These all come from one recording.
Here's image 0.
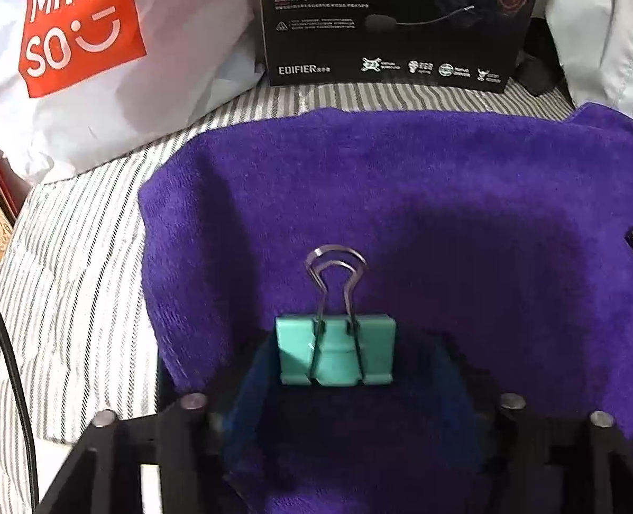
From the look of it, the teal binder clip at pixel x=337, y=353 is eleven centimetres from the camera.
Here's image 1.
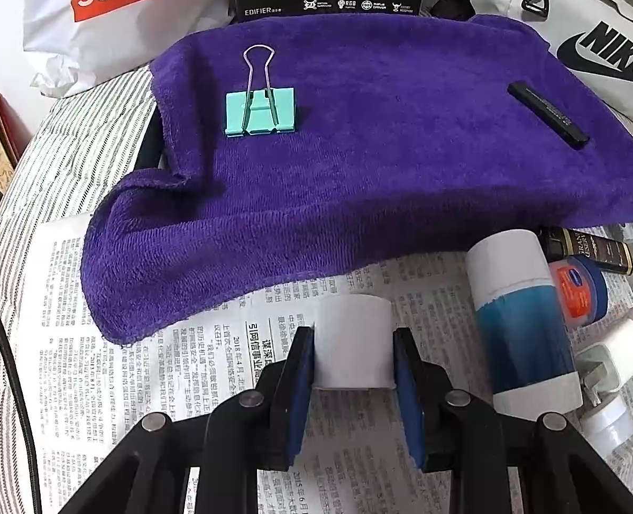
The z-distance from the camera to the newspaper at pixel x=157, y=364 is twelve centimetres.
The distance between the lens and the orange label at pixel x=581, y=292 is eleven centimetres.
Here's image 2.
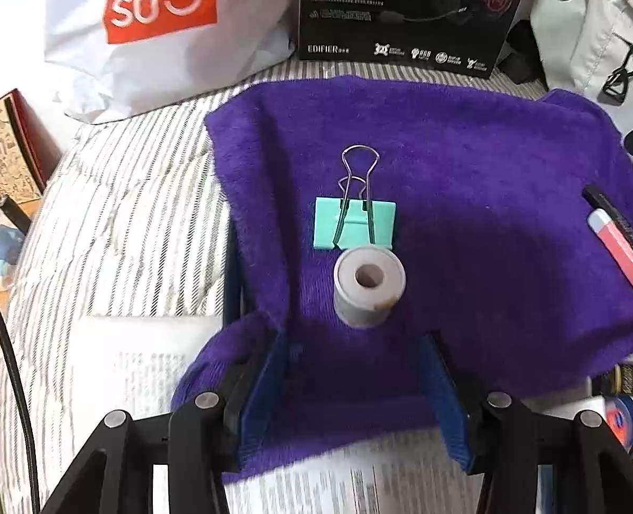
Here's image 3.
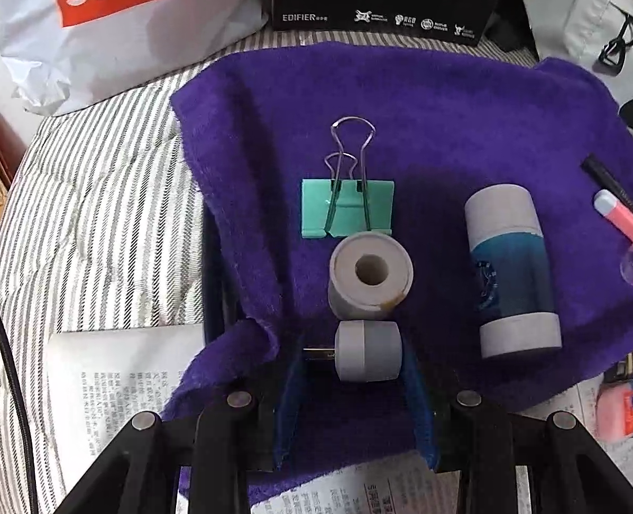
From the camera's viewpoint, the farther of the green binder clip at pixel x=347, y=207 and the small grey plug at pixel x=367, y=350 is the green binder clip.
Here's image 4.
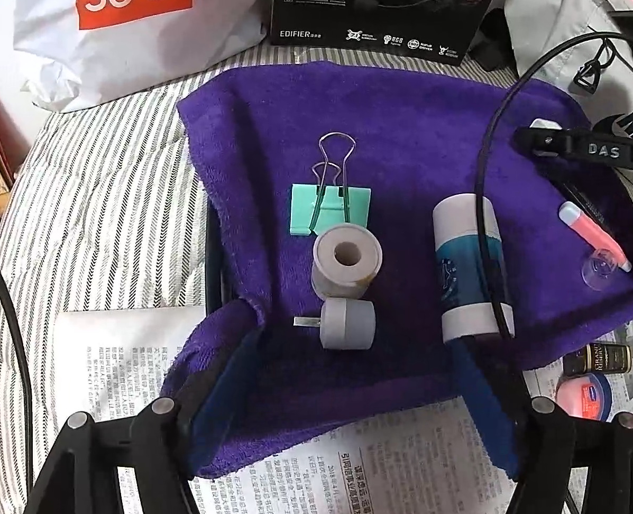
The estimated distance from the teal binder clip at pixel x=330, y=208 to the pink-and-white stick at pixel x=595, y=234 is twenty-one centimetres.
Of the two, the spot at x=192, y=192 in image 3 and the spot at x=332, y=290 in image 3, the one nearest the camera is the spot at x=332, y=290 in image 3.
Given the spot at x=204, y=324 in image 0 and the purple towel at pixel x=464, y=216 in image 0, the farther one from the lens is the purple towel at pixel x=464, y=216 in image 0.
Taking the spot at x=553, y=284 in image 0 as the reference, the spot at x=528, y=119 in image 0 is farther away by two centimetres.
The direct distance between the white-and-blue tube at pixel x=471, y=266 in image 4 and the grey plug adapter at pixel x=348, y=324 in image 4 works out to six centimetres.
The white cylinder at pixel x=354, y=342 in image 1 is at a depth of ten centimetres.
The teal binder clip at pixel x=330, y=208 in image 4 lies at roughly seventeen centimetres from the camera.
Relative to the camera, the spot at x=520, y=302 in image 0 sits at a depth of thirteen centimetres.
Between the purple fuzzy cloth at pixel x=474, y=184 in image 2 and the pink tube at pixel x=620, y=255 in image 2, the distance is thirteen centimetres.
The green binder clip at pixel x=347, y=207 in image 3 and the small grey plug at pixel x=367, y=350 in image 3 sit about seven centimetres from each other.
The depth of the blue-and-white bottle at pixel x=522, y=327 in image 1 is ten centimetres.
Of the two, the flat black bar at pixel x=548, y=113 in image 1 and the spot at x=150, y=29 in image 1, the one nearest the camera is the flat black bar at pixel x=548, y=113 in image 1.
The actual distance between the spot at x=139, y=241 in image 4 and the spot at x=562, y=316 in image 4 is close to twenty-seven centimetres.
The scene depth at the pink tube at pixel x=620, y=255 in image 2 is sixteen centimetres.
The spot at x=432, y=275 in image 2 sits seventeen centimetres from the camera.
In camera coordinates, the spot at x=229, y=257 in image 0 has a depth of fourteen centimetres.
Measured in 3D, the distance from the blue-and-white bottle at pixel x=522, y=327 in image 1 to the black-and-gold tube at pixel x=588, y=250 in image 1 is nine centimetres.
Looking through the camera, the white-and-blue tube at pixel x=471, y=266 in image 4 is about fourteen centimetres away.
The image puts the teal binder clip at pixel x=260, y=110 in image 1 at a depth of eighteen centimetres.
